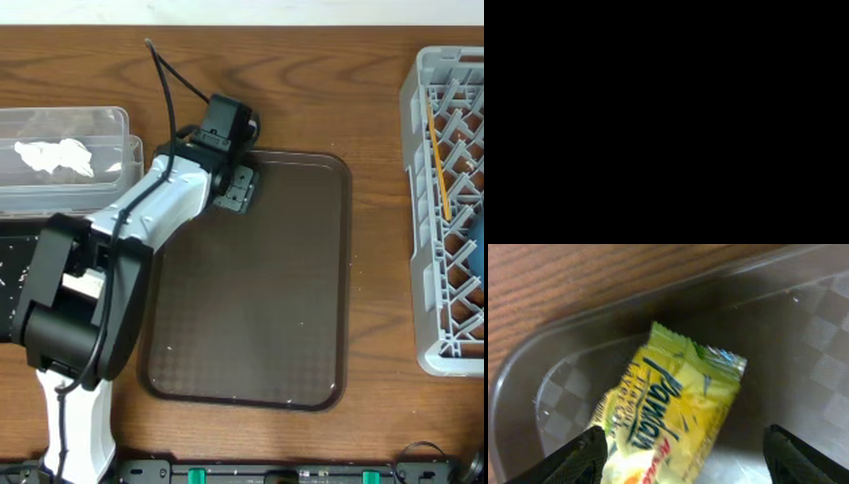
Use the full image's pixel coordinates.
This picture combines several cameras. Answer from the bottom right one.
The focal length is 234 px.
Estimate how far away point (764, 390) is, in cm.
10.7
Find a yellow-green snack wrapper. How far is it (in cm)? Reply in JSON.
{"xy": [673, 409], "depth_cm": 9.8}
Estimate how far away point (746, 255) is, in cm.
10.7
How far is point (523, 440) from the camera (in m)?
0.12
